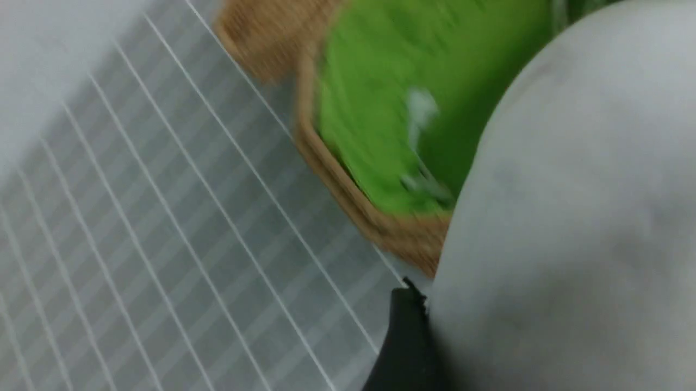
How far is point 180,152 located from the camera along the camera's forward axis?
52.4 centimetres

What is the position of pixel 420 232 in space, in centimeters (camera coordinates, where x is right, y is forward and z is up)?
(3.7, 26.3, -1.6)

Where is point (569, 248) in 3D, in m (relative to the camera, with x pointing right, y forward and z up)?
(0.034, 0.076, -0.007)

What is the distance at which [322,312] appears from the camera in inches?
16.19

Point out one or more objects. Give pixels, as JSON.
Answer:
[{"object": "radish", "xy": [571, 217]}]

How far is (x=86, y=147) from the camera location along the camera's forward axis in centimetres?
58.7

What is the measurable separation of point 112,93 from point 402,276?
0.427m

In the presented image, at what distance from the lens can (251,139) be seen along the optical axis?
490mm

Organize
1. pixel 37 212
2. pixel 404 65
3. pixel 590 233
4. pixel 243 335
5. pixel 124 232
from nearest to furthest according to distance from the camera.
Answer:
pixel 590 233 → pixel 404 65 → pixel 243 335 → pixel 124 232 → pixel 37 212

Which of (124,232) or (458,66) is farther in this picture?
(124,232)

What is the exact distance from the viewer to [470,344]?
86mm

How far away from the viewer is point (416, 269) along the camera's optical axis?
0.385 metres

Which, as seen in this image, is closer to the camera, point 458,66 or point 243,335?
point 458,66

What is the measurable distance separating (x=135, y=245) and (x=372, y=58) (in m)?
0.331

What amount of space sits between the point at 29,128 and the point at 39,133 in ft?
0.046

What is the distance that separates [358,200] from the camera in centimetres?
28.7

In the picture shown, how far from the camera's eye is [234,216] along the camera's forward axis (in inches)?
18.72

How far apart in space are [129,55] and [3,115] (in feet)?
0.519
